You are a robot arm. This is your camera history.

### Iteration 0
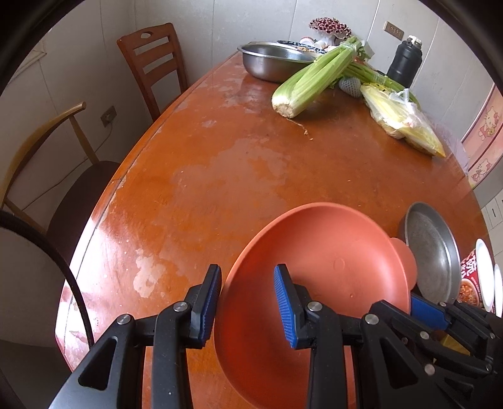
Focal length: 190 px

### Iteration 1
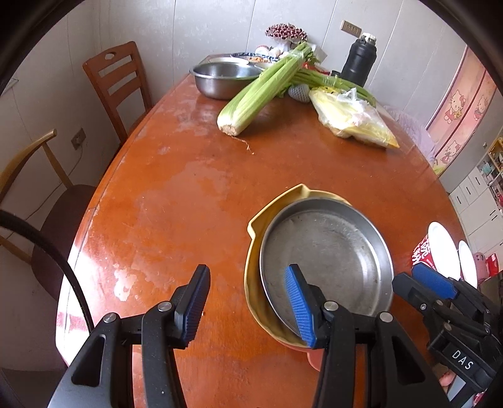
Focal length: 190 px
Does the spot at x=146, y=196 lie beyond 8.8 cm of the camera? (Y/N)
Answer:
Y.
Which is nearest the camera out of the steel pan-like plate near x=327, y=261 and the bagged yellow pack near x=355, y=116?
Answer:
The steel pan-like plate.
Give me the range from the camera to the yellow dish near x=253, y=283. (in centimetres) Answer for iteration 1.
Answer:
13.1 cm.
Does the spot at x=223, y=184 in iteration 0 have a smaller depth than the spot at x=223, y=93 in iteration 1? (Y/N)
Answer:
Y.
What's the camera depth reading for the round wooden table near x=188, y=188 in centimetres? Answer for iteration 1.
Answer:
22.1 cm.
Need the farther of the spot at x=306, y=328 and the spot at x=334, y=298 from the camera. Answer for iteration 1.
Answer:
The spot at x=334, y=298.
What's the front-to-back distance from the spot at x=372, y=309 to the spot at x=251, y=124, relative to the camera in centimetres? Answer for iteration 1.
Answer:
17.5 cm.
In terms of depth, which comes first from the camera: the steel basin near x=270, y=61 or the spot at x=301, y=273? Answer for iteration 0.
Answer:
The spot at x=301, y=273.
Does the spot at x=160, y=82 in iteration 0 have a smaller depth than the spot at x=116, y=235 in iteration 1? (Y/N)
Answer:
N.
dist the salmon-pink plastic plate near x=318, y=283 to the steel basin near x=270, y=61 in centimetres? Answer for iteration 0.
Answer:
35.3 cm.
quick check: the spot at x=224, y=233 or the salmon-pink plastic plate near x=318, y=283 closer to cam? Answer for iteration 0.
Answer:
The salmon-pink plastic plate near x=318, y=283.
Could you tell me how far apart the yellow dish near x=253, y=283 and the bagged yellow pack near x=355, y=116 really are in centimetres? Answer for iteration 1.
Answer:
35.1 cm.
